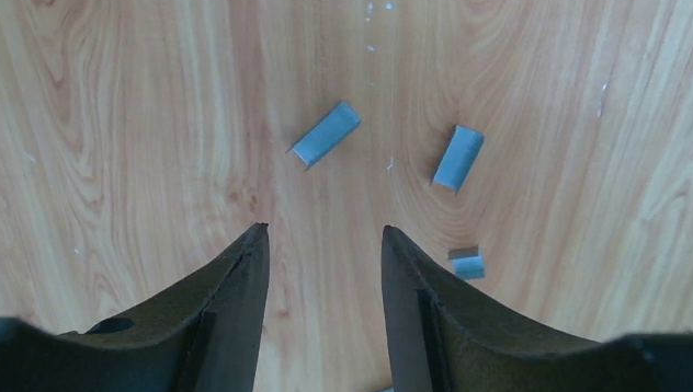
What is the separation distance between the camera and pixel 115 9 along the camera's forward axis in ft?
0.697

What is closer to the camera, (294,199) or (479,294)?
(479,294)

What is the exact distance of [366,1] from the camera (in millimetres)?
187

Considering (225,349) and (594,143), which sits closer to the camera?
(225,349)

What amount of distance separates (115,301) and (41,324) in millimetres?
82

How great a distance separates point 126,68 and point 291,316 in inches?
6.34

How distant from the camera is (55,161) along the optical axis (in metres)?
0.264

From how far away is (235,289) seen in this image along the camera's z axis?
0.310ft

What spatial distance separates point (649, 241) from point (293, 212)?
0.529 feet

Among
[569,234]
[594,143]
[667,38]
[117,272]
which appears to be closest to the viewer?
[667,38]

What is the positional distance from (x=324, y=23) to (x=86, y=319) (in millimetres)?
267

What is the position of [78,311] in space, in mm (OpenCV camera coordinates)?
(-186, 80, 323)

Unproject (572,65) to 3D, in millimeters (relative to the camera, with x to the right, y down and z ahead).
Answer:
(86, -50, 181)

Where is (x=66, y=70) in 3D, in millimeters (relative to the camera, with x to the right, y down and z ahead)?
(-144, -64, 234)

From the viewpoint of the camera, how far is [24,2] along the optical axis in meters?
0.221

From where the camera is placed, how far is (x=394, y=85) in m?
0.200

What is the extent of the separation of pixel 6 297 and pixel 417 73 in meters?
0.334

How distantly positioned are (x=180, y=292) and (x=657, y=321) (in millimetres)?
223

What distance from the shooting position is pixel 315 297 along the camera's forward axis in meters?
0.265

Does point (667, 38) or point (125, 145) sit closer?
point (667, 38)

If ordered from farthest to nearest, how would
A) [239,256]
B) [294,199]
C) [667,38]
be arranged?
1. [294,199]
2. [667,38]
3. [239,256]

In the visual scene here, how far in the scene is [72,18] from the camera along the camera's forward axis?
21.9 centimetres

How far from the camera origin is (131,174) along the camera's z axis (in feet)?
0.838
